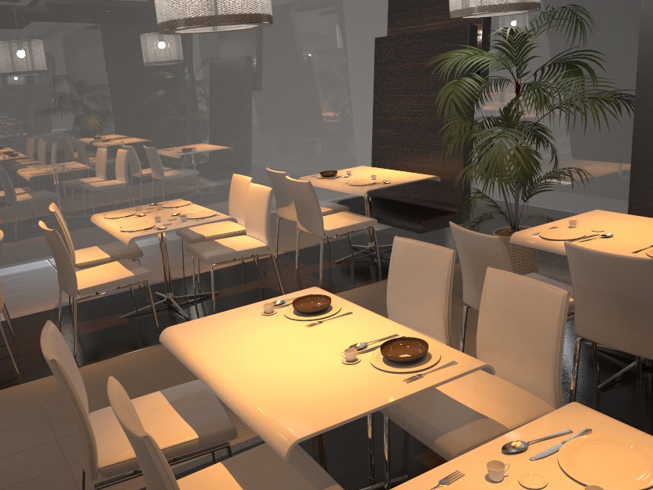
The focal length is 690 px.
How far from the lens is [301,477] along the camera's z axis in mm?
2265

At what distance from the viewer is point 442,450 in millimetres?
2367

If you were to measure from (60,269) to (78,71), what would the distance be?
307 centimetres

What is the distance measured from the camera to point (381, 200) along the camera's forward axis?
6.76 m

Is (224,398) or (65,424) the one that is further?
(65,424)

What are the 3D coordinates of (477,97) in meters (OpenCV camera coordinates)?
(1.04, -1.01, 4.70)

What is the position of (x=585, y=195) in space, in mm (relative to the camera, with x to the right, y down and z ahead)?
(2539, -486, 6710)

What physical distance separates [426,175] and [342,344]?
3.61 m

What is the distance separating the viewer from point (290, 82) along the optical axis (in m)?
8.18

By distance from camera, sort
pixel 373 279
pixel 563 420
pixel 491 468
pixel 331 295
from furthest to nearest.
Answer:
pixel 373 279 > pixel 331 295 > pixel 563 420 > pixel 491 468

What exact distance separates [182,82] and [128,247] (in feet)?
8.85

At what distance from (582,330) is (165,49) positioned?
567cm

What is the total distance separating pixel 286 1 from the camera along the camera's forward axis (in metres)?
7.97

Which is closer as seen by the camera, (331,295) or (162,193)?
(331,295)

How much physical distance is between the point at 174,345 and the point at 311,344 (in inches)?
22.4

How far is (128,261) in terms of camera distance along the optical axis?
5102mm

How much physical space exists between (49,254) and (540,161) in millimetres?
5125

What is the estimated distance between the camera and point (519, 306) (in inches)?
105

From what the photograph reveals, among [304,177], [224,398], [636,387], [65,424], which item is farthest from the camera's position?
[304,177]

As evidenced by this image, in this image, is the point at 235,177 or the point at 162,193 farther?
the point at 162,193

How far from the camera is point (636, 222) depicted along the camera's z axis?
12.6 feet

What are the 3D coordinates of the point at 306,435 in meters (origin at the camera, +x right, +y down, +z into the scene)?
(-0.06, 0.53, 2.00)

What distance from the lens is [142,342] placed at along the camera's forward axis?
4.83m
